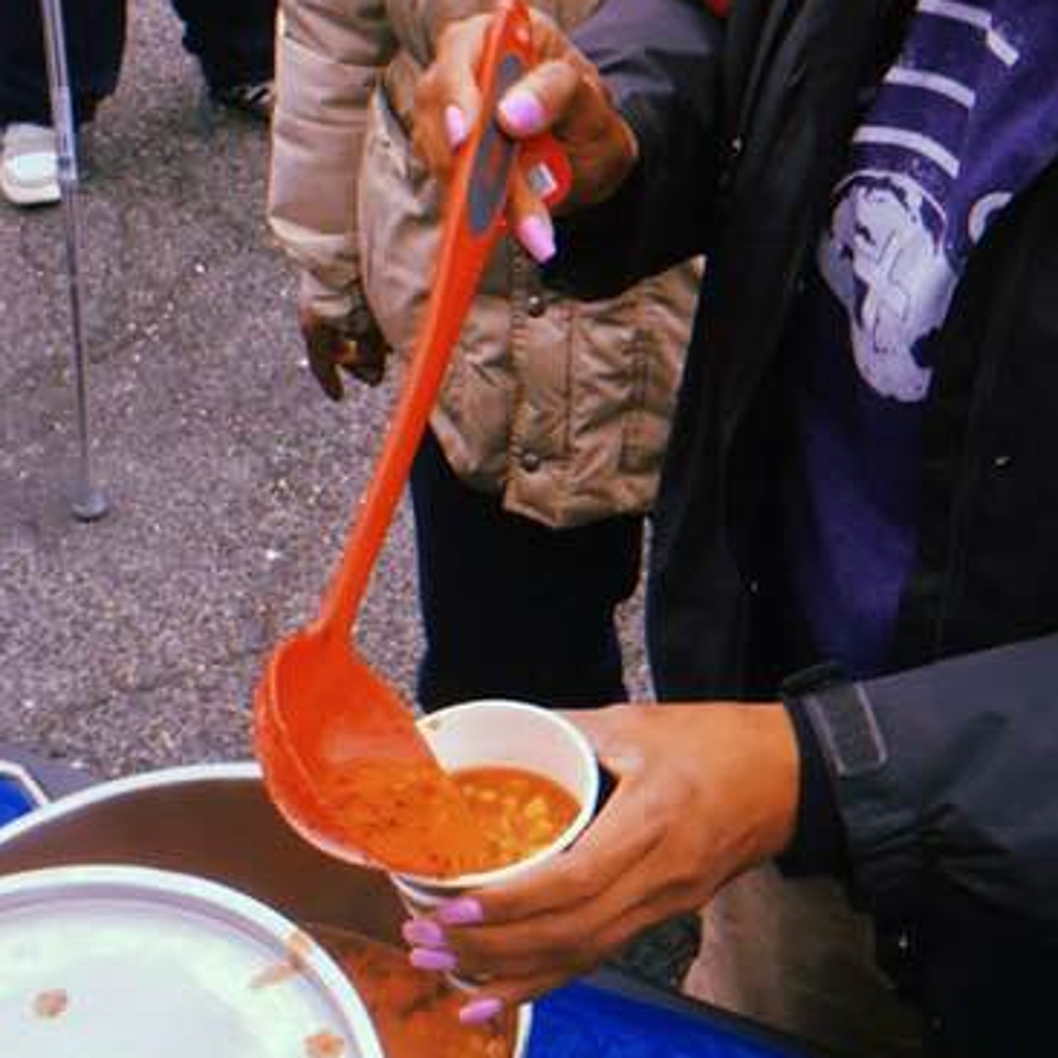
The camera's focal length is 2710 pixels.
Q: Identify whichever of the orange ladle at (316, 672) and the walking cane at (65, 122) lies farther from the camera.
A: the walking cane
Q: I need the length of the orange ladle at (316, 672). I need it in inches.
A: around 13.7 inches
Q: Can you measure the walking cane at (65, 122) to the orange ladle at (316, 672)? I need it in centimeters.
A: around 156.6 centimeters
